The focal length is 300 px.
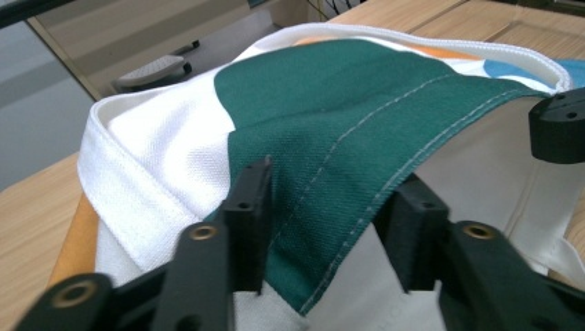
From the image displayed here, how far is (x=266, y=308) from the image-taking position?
0.256ft

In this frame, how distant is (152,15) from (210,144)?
4.616 ft

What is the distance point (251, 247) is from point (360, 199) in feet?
0.102

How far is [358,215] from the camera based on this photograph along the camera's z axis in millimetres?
79

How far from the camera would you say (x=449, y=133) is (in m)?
0.085

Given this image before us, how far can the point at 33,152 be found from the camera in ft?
4.123

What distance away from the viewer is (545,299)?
1.88 inches

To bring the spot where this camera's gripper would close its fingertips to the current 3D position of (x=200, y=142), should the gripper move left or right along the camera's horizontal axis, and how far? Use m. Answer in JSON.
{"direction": "left", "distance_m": 0.045}

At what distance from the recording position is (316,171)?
90 millimetres

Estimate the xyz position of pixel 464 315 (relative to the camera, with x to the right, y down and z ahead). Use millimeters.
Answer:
(35, 31, 61)

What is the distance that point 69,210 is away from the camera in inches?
14.54

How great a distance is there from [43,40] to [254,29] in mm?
1302

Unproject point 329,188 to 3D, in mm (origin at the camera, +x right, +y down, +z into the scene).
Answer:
(10, 7, 86)

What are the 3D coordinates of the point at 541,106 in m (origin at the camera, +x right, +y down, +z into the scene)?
(0.098, -0.023, 0.117)

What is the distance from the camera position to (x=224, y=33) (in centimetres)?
216.4

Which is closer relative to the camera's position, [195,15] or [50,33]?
[50,33]

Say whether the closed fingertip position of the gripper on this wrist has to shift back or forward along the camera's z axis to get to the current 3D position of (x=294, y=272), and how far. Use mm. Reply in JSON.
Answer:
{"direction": "back", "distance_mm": 26}

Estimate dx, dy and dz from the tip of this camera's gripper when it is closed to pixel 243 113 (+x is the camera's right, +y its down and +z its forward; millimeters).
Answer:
(-31, -30, 18)

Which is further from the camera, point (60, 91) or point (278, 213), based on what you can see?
point (60, 91)

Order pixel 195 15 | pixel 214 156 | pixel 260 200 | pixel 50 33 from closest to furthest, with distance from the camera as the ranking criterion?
pixel 260 200 < pixel 214 156 < pixel 50 33 < pixel 195 15

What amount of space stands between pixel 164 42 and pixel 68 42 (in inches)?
14.01

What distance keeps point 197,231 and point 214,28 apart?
1535mm

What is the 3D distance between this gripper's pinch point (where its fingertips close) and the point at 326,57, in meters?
0.091

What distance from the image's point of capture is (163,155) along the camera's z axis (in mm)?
113

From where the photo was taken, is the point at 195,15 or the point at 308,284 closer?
the point at 308,284

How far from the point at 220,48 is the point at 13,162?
1281mm

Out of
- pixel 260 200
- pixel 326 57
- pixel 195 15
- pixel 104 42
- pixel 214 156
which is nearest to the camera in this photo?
pixel 260 200
